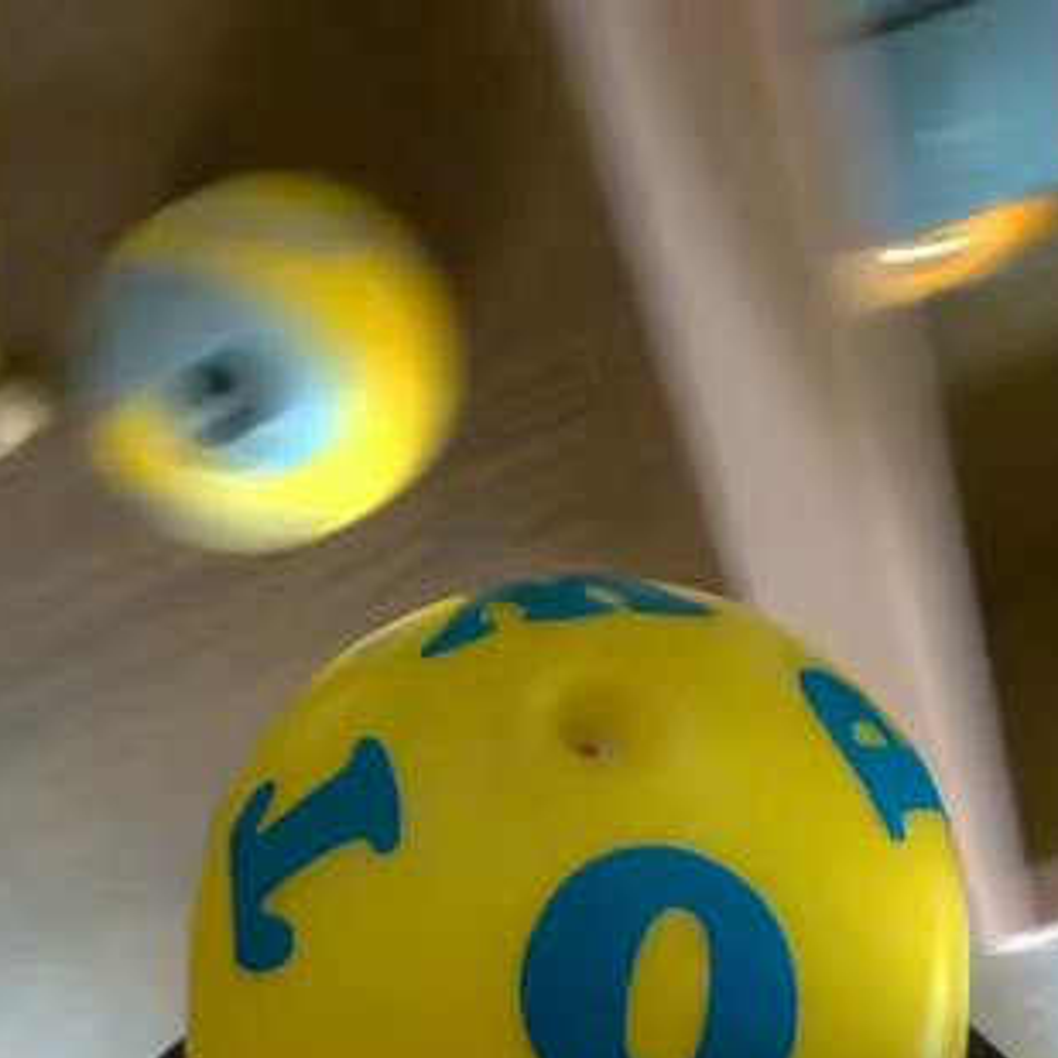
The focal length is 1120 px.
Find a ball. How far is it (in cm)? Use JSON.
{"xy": [580, 943], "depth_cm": 6.2}
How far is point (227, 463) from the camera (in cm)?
16.7
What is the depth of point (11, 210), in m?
0.198
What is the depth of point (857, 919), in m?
0.066
